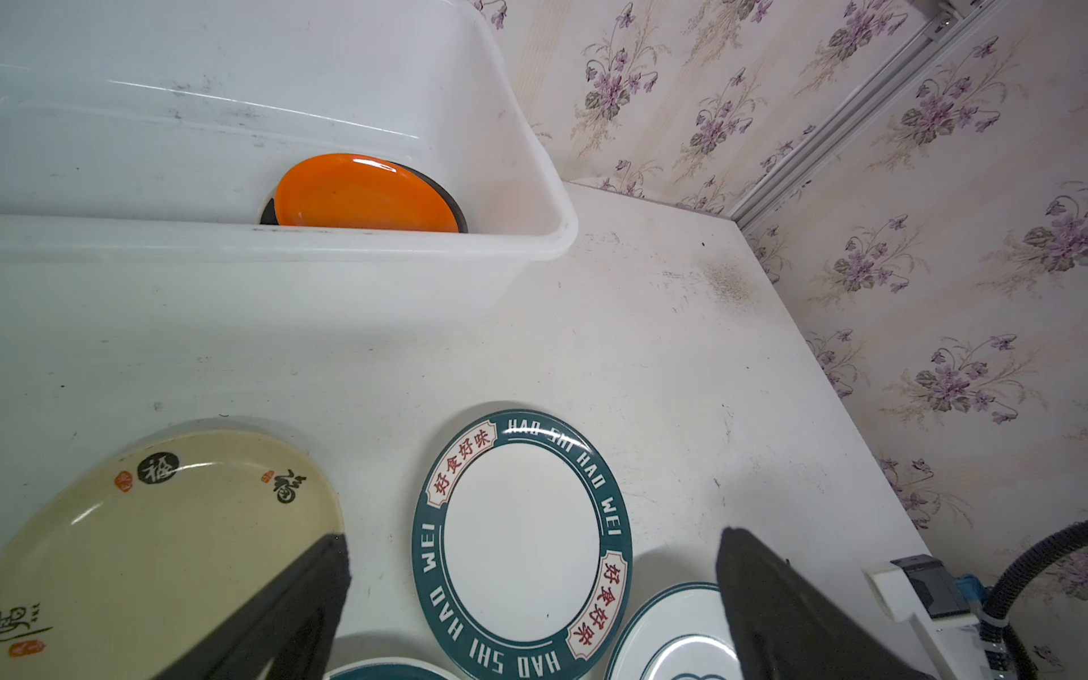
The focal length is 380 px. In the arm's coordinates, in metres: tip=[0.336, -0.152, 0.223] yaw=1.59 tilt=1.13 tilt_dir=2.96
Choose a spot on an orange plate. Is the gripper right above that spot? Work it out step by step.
Orange plate: at (365, 195)
Spot straight below the gripper: (409, 598)
Offset right in the picture ≈ -0.104 m
Offset up in the picture ≈ 0.301 m
Picture right, in the arm's axes = (cos(yaw), sin(yaw)) = (cos(1.59), sin(1.59)) = (-0.019, 1.000)
Picture up, in the arm's axes = (-sin(yaw), cos(yaw)) = (-1.000, -0.019)
Move = offset right × picture right + offset up × picture up = -0.104 × (-0.019, 1.000) + 0.301 × (-1.000, -0.019) = (-0.299, -0.110) m
Target = tip + move = (0.336, -0.152) + (-0.299, -0.110) = (0.037, -0.262) m
Distance to move = √((-0.299)² + (-0.110)²) = 0.319 m
Lined up (within 0.02 m)? 0.319 ≥ 0.02, so no
